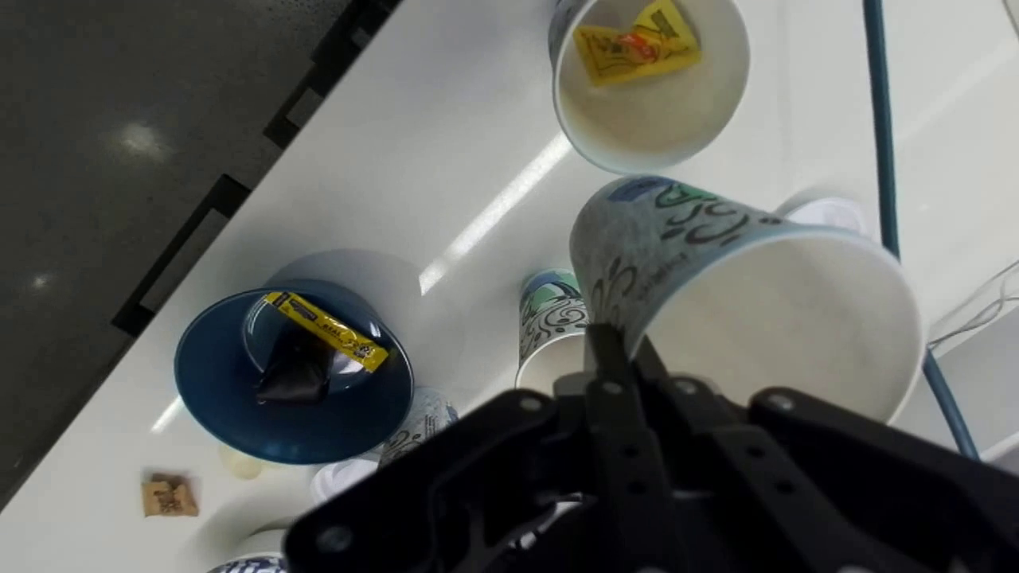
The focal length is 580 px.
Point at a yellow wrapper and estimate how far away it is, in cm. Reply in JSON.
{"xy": [345, 339], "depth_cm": 49.1}
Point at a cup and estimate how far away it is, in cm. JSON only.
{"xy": [769, 301], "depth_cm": 19.7}
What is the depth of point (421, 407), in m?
0.517
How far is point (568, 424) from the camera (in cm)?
12.4
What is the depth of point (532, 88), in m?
0.412
